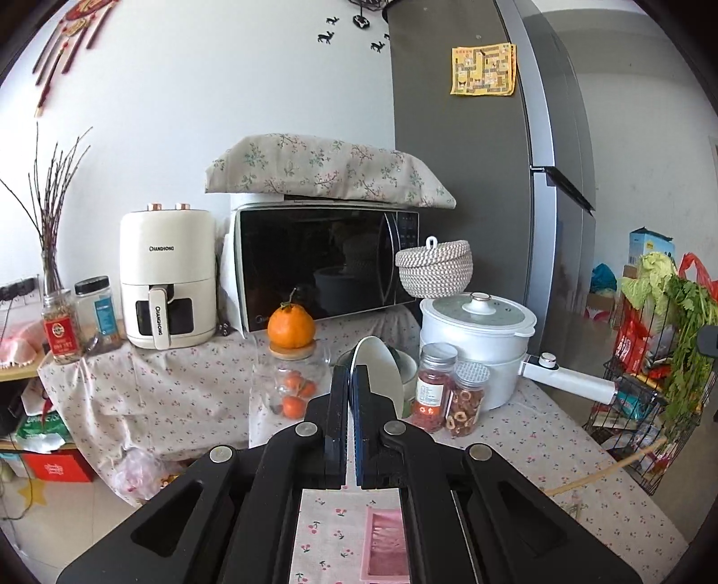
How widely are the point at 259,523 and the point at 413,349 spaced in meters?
0.73

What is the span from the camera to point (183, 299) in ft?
1.60

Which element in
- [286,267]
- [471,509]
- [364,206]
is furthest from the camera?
[364,206]

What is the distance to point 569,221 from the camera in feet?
1.97

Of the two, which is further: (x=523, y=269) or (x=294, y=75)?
(x=294, y=75)

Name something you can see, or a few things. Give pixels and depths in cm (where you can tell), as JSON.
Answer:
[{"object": "microwave", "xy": [323, 265], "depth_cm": 58.9}, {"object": "pink utensil tray", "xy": [386, 546]}, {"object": "white air fryer", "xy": [168, 279], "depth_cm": 45.9}, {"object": "white spoon", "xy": [379, 375]}]

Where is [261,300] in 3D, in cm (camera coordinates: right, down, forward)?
(-17.7, -0.5, 52.7)

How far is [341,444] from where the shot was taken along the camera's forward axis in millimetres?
75

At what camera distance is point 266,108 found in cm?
68.9

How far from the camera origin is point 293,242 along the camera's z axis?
21.02 inches

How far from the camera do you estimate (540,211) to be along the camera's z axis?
547mm

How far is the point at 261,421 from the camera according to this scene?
1.462ft

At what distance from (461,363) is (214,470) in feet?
1.40

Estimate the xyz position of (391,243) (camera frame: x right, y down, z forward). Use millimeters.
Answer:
(99, -148, 665)

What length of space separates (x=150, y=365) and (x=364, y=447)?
0.57m

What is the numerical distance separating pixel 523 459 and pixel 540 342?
0.39 meters

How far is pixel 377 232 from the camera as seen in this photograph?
2.086 ft

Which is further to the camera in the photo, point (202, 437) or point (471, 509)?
point (202, 437)
